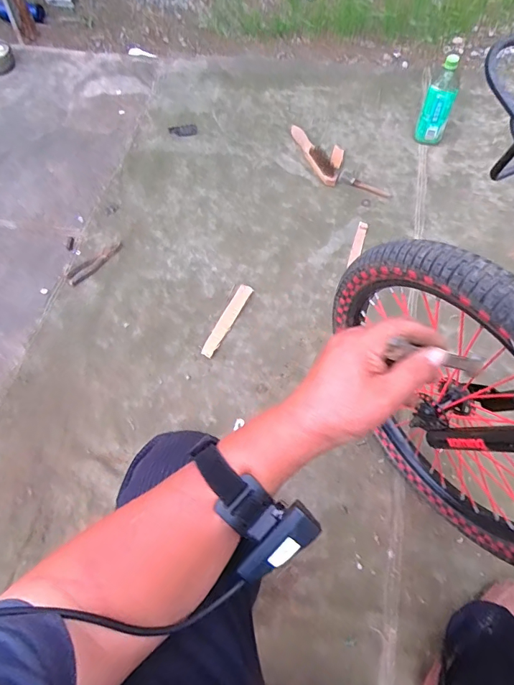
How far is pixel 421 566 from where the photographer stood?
29.47 inches

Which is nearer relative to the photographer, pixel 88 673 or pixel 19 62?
pixel 88 673

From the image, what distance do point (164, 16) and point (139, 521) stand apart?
164.6 centimetres

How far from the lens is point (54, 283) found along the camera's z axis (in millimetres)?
1085

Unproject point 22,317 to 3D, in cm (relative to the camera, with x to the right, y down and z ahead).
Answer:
(-59.1, -6.4, 104.6)

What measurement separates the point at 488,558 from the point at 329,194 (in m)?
0.88

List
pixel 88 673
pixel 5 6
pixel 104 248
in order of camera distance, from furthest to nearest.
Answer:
pixel 5 6 → pixel 104 248 → pixel 88 673

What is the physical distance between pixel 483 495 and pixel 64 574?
1.991ft

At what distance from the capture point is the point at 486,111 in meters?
1.18

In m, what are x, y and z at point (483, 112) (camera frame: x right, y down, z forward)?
(0.644, -0.654, 1.180)

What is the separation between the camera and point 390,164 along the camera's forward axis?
3.722ft

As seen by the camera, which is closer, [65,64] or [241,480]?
[241,480]

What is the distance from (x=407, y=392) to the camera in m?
0.31

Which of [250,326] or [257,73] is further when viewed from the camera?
[257,73]

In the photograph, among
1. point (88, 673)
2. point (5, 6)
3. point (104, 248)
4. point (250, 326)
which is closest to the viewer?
point (88, 673)

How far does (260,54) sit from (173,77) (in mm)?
295

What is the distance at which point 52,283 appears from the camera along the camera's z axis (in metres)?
1.09

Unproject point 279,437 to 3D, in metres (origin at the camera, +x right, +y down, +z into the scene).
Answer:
(0.017, 0.073, 0.318)

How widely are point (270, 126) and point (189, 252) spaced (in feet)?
1.55

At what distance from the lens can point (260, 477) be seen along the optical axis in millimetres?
311

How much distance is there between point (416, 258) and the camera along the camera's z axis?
0.49m

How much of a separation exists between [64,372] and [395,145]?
3.507 ft

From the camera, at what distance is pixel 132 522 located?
0.30 metres
